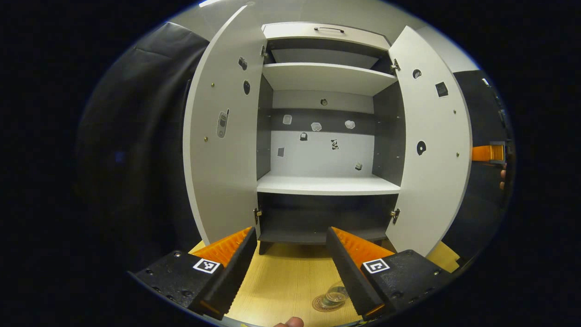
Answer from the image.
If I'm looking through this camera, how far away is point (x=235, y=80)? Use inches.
9.1 inches.
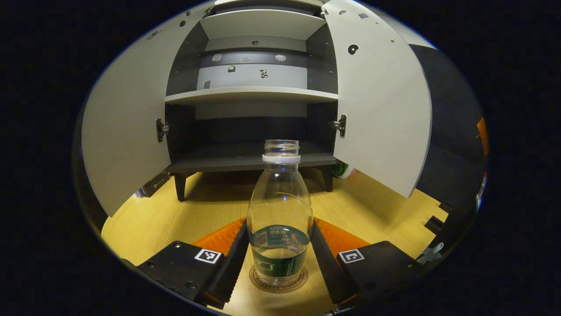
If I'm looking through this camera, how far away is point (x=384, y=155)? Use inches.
8.2 inches.
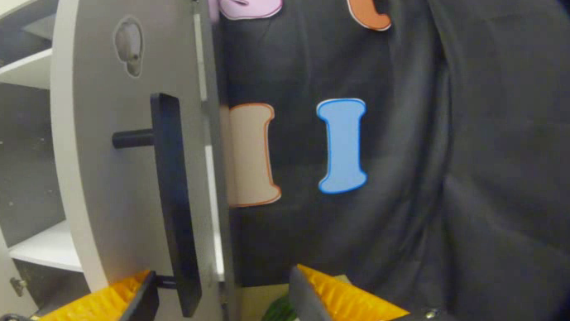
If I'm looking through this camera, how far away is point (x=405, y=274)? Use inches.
33.2 inches.
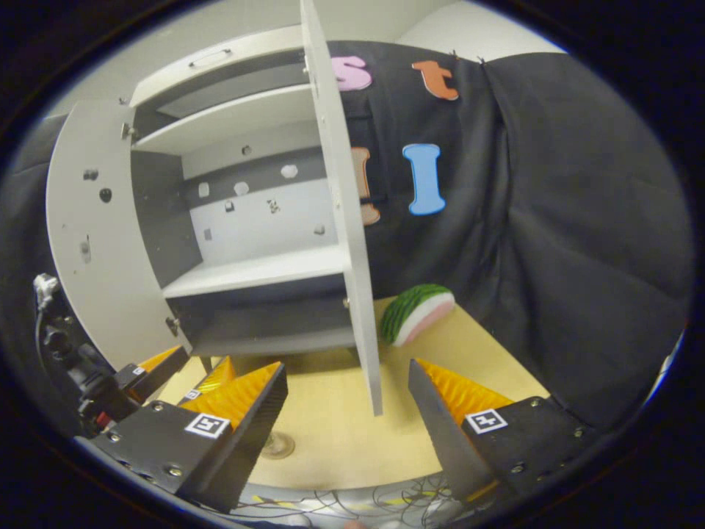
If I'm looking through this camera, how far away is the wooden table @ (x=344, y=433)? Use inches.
15.0 inches.
